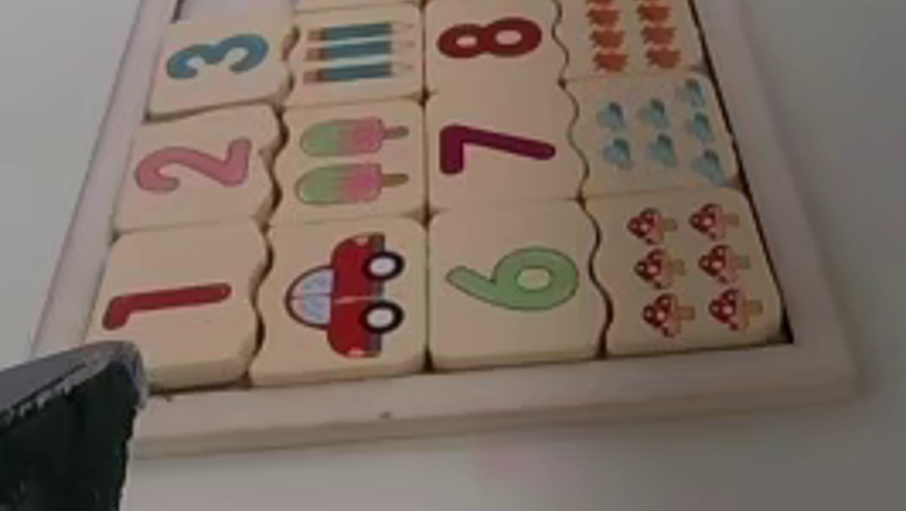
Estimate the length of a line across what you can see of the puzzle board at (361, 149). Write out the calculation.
Actual size ≈ 13.2 cm
Edge pixels: (91, 175), (773, 111)
Apparent size = √((773 - 91)² + (175 - 111)²) = 685 px
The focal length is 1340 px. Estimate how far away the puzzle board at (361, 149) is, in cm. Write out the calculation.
Depth = focal length × actual size / apparent size = 1340 × 13.2 / 685 = 25.8 cm
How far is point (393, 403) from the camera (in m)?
0.21
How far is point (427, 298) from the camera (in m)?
0.22
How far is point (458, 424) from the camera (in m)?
0.21
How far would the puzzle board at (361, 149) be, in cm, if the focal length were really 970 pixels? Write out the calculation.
Depth = focal length × actual size / apparent size = 970 × 13.2 / 685 = 18.7 cm
